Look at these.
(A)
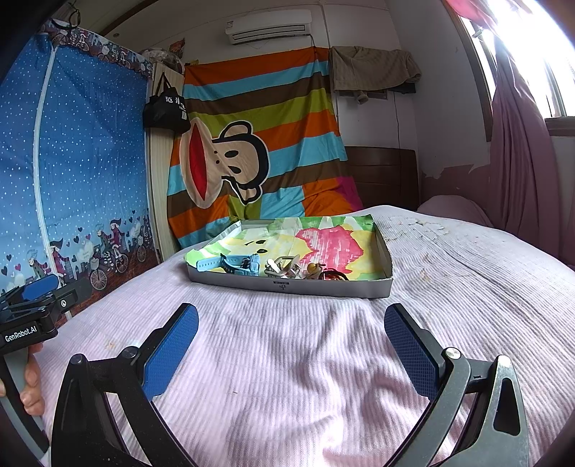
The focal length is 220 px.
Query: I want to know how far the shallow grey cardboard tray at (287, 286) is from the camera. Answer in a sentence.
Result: That's 32 centimeters.
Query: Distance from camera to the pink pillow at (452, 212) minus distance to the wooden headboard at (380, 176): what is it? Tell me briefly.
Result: Looks like -71 centimeters.
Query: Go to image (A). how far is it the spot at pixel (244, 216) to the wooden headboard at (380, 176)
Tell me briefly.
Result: Just about 110 centimeters.
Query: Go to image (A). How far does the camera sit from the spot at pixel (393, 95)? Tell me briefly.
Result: Roughly 145 centimeters from the viewpoint.
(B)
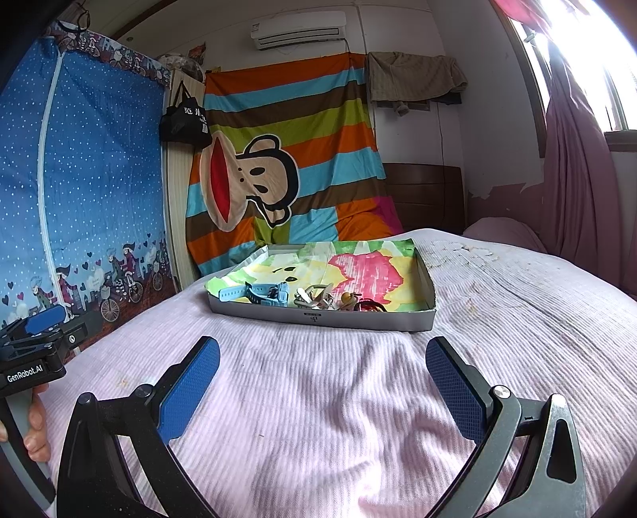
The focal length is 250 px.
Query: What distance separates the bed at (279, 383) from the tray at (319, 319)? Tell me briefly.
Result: About 11 centimeters, straight-line.
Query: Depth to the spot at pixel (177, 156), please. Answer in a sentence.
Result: It's roughly 119 centimeters from the lens.
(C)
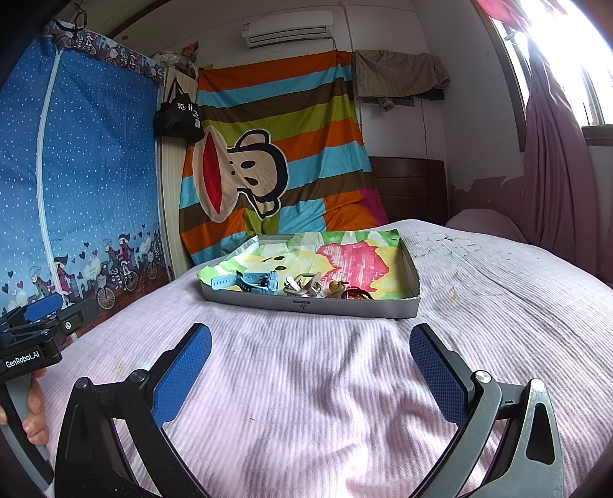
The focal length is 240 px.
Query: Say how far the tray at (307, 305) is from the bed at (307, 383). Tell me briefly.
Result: About 13 centimeters, straight-line.
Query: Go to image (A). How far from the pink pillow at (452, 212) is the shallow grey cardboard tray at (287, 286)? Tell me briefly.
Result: approx 104 centimeters
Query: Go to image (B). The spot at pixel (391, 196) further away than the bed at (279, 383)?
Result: yes
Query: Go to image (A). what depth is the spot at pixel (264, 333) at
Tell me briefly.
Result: 24 centimeters, roughly.
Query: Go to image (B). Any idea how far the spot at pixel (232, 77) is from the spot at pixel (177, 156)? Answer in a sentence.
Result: My estimate is 83 centimeters.
